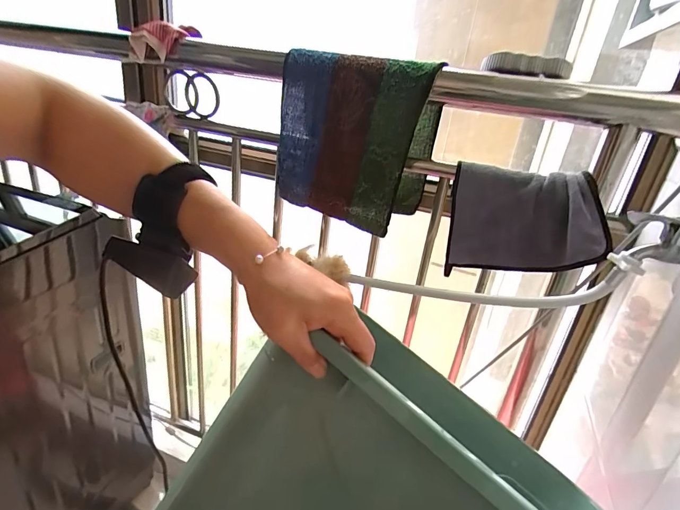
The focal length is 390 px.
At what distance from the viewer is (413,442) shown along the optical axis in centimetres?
28.3

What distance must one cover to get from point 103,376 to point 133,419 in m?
0.194

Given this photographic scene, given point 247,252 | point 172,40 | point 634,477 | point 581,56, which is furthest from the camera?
point 581,56

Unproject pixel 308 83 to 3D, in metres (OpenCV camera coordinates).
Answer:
(-0.057, -0.308, 0.706)

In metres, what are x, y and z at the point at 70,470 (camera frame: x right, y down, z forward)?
(-0.880, 0.705, 1.285)

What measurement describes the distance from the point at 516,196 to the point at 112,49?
0.882 metres

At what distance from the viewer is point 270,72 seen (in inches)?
29.92

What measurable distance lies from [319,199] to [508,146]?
1.232 feet

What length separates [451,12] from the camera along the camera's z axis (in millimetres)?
717

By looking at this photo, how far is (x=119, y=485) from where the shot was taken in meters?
1.291

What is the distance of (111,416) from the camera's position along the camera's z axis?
140.3 cm

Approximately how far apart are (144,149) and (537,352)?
75.3 centimetres

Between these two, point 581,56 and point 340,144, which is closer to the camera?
point 340,144

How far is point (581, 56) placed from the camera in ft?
7.216

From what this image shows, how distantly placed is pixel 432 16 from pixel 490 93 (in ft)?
0.715

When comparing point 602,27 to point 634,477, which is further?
point 602,27

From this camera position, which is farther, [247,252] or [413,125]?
[413,125]

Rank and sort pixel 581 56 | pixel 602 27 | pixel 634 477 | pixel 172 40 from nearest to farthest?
pixel 634 477 → pixel 172 40 → pixel 602 27 → pixel 581 56

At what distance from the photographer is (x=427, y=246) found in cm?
85.0

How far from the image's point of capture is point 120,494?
1279 mm

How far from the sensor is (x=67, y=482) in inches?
49.70

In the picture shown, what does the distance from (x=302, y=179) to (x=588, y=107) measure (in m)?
0.510

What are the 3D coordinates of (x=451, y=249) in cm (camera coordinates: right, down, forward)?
(21.1, -1.1, 74.7)
